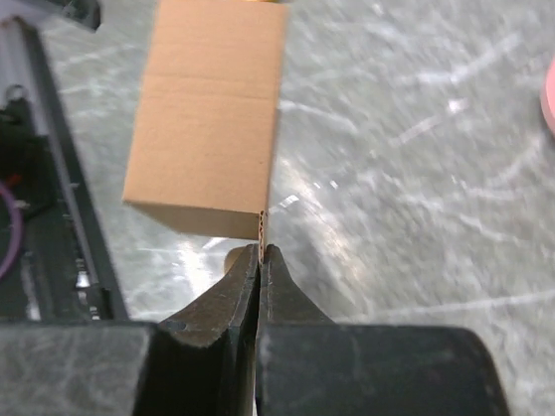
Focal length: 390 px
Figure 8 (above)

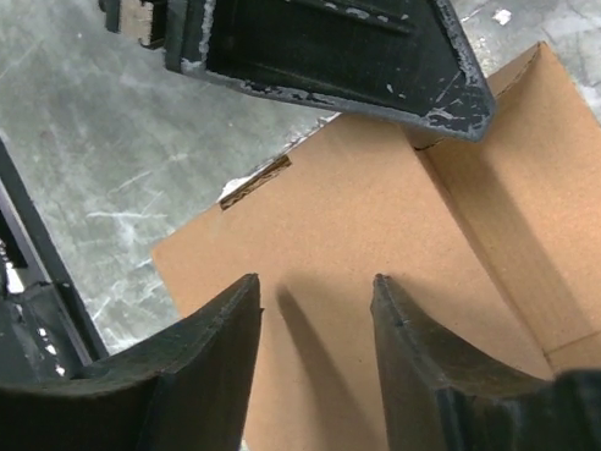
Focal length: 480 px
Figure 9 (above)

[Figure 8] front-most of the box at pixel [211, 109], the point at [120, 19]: The box at pixel [211, 109].
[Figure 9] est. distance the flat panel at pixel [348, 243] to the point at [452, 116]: 49 millimetres.
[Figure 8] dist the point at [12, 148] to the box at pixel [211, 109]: 430 millimetres.
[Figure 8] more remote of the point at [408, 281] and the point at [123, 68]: The point at [123, 68].
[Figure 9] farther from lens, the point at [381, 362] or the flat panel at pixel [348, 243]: The flat panel at pixel [348, 243].
